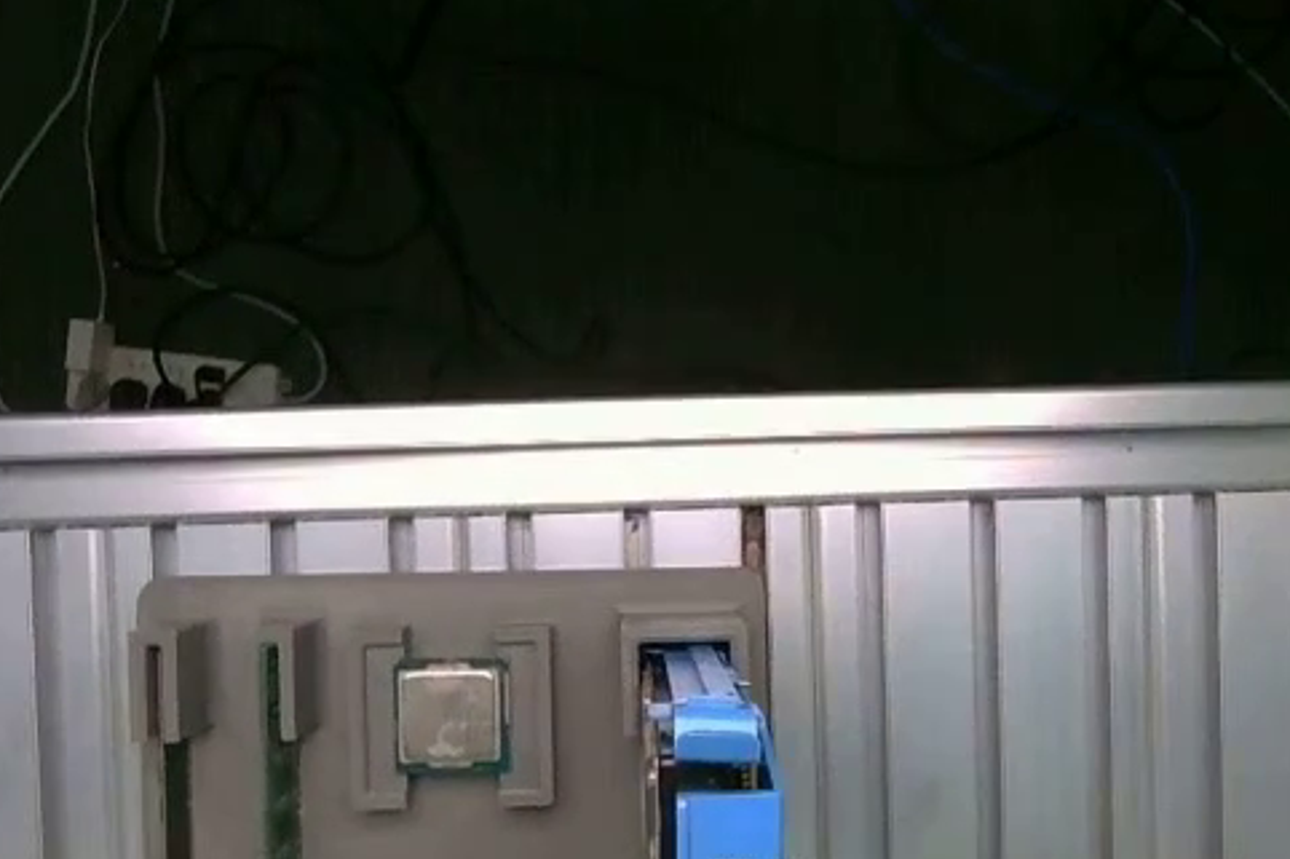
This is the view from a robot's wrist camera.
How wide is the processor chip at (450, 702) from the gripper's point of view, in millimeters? Approx. 35 mm.
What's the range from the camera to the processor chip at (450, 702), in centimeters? Approx. 33.8 cm.
